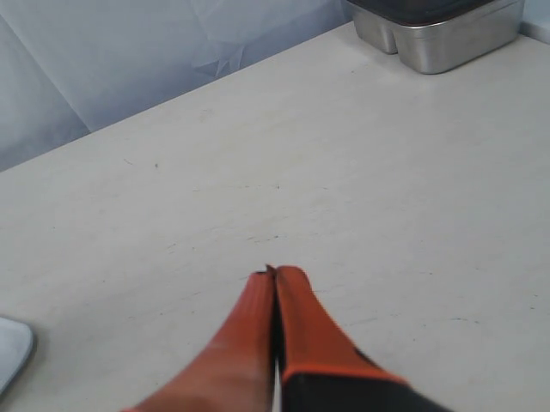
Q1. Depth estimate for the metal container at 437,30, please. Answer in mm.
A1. Roughly 432 millimetres from the viewpoint.

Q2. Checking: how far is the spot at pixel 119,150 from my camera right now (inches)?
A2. I'd say 23.2 inches.

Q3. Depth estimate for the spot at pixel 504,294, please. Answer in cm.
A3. 26.3 centimetres from the camera.

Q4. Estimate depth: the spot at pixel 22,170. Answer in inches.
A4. Roughly 25.4 inches from the viewpoint.

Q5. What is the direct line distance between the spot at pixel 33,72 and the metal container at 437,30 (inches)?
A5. Approximately 23.0 inches.

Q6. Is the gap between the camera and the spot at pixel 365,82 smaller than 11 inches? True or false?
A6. False.

